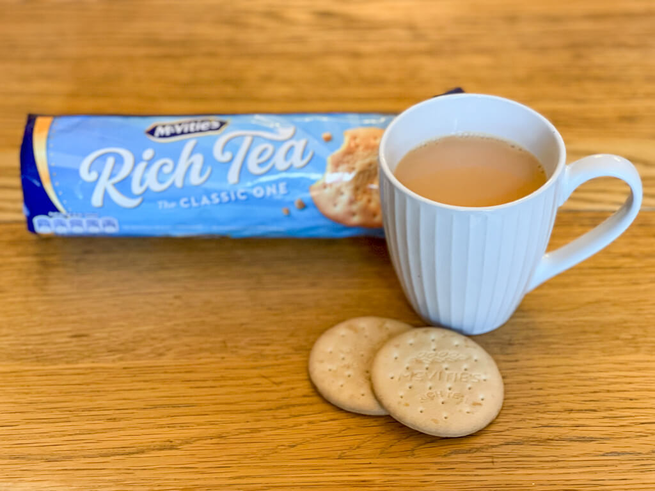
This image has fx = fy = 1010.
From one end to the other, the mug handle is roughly 8.0 cm.
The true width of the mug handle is 3.5 cm.
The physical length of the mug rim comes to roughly 8.9 cm.
